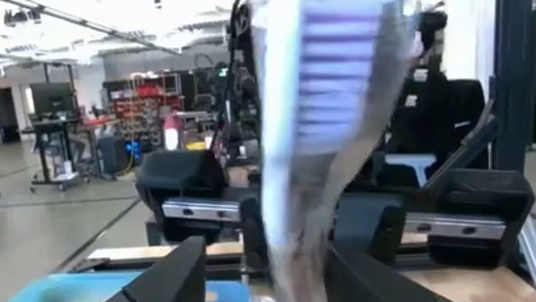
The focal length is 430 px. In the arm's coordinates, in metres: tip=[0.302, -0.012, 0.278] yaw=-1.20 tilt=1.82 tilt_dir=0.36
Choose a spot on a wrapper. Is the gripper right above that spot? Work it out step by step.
Wrapper: pixel (324, 122)
Where the gripper would land: (267, 265)
Error right in the image ≈ 0.009 m
Error up in the image ≈ -0.036 m, after correcting for the viewing angle (in raw pixels, the point is above the landing spot)
Image right, in the arm's axes = (cos(yaw), sin(yaw)) = (cos(-1.20), sin(-1.20)) = (0.362, -0.932)
Image up, in the arm's axes = (-sin(yaw), cos(yaw)) = (0.932, 0.362)
Move = error right × image right + error up × image up = 0.009 × (0.362, -0.932) + (-0.036) × (0.932, 0.362) = (-0.030, -0.021) m
New position = tip + move = (0.302, -0.012) + (-0.030, -0.021) = (0.272, -0.033) m
Length of the move = √((-0.030)² + (-0.021)²) = 0.037 m
Lined up (within 0.02 m)? 0.037 ≥ 0.02, so no
